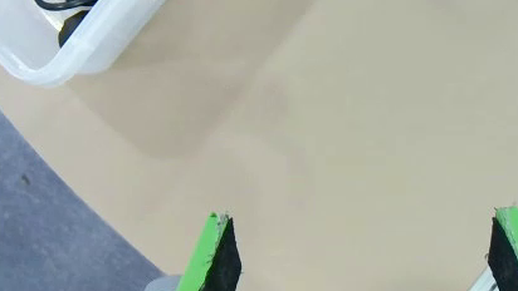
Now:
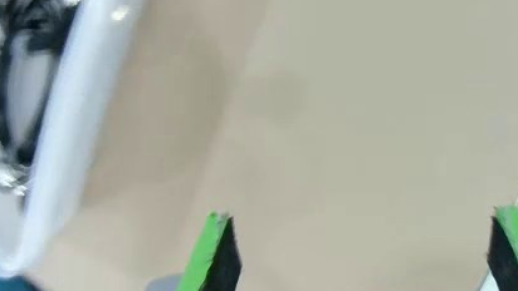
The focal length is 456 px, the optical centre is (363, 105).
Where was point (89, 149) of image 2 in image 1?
[153, 8]
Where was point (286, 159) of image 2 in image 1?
[350, 73]
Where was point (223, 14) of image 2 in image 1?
out of view
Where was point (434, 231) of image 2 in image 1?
[469, 185]
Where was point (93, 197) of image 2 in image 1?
[133, 60]
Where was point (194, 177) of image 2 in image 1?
[252, 66]
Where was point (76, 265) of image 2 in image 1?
[81, 129]
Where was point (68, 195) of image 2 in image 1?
[115, 41]
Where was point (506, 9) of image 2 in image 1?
out of view
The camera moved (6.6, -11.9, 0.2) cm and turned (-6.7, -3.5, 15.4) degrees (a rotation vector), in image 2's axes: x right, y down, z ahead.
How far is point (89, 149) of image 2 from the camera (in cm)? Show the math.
Same point in image 1: (153, 8)
Lens distortion: too large to triangulate
Estimated depth: about 36.5 cm
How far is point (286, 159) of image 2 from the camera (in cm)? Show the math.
Same point in image 1: (350, 73)
Lens distortion: small
With the camera's turn undone = (350, 73) rotated by (6.7, 3.5, -15.4) degrees = (362, 20)
Disparity in y = 20 - 159 = -139 px
Pixels from centre = 20 - 105 = -85 px
Depth = (focal length * move down - pixels from centre * move ahead) / disparity = (456 * (-11.9) - (-85) * 0.2) / (-139) = (-5426.4 - (-17)) / (-139) = -5409.4 / (-139) = 38.9 cm
